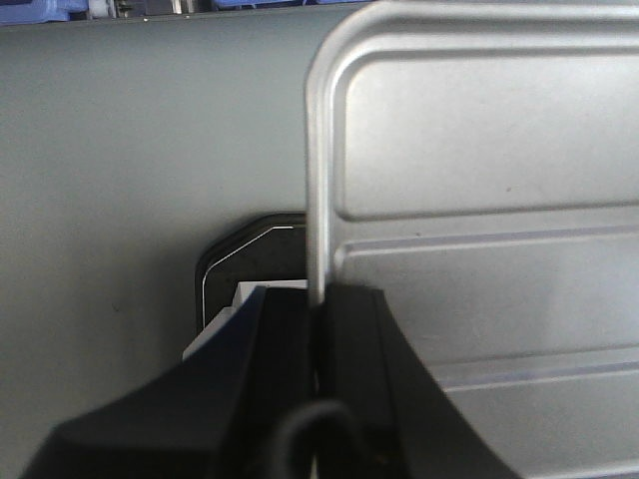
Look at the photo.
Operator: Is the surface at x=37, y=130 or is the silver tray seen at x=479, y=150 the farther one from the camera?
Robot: The surface at x=37, y=130.
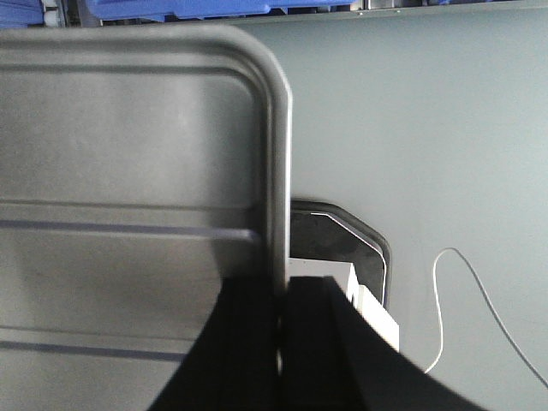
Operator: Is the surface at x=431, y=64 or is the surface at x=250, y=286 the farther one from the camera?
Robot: The surface at x=431, y=64.
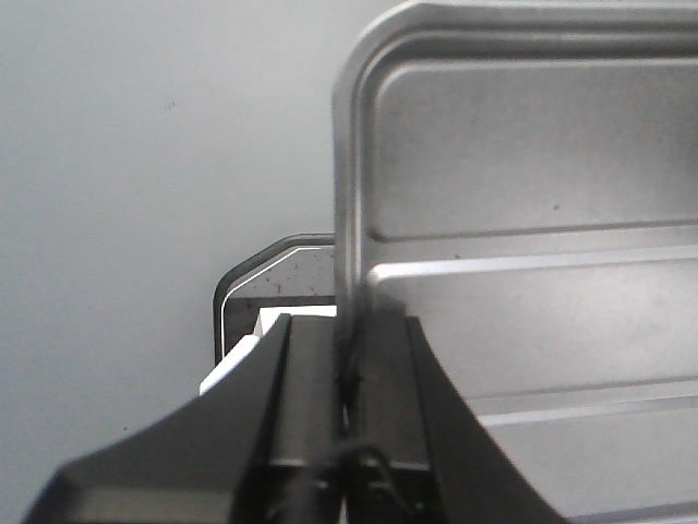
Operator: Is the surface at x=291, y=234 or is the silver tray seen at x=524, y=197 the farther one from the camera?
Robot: The surface at x=291, y=234.
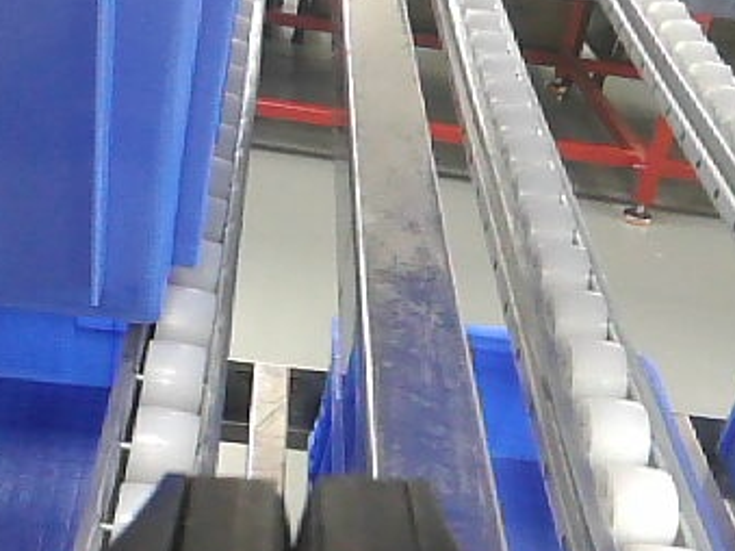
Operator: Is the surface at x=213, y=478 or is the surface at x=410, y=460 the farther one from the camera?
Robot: The surface at x=410, y=460.
